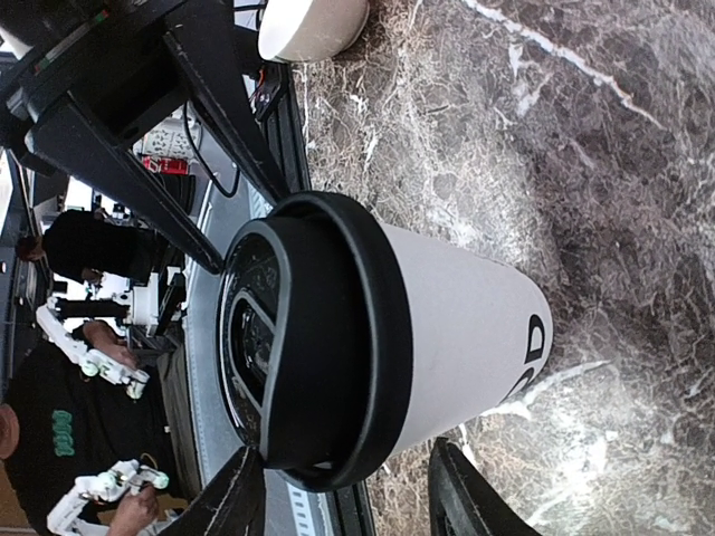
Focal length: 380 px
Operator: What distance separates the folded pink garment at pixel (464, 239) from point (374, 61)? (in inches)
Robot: can't see any folded pink garment
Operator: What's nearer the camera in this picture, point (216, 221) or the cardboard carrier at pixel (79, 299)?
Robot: cardboard carrier not found
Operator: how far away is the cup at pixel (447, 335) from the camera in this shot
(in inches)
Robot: 3.7
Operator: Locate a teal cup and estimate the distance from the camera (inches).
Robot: no teal cup visible
